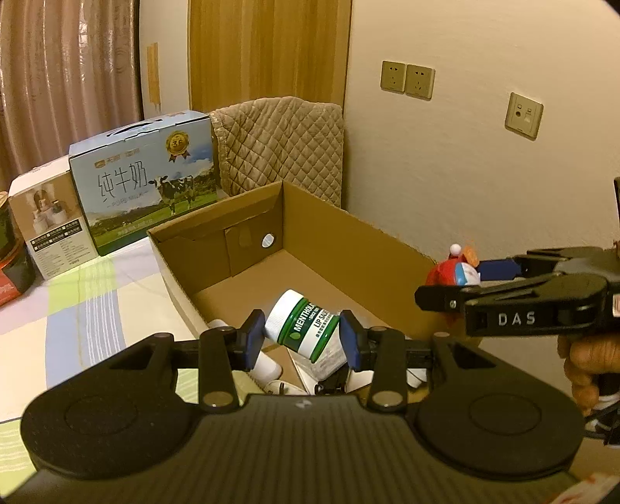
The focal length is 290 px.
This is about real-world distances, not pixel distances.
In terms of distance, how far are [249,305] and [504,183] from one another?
61.7 centimetres

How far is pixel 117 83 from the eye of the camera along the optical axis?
3.212 ft

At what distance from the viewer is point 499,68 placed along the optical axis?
1.449 feet

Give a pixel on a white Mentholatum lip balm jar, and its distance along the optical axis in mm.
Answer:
(306, 322), 134 mm

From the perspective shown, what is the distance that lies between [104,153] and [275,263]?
0.336 m

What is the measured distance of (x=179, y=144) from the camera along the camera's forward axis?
45.9cm

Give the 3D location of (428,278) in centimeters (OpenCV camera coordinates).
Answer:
(9.4, 2.5, 20.4)

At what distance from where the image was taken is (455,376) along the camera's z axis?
0.209 ft

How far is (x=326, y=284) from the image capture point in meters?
0.426

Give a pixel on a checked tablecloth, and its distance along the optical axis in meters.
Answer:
[70,310], 0.335 meters

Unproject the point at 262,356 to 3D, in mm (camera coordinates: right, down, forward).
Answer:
(-46, 123, 306)

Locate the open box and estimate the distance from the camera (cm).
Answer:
[310,248], 43.1 cm

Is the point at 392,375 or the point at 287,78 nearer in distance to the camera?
the point at 392,375

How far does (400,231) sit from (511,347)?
50.9cm

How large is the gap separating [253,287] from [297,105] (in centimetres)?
50.9

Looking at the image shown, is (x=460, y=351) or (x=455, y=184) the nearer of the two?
(x=460, y=351)

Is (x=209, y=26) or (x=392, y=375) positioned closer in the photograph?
(x=392, y=375)

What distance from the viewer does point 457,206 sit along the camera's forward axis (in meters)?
0.682

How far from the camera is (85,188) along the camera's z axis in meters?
0.367

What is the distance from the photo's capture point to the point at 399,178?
79.9cm
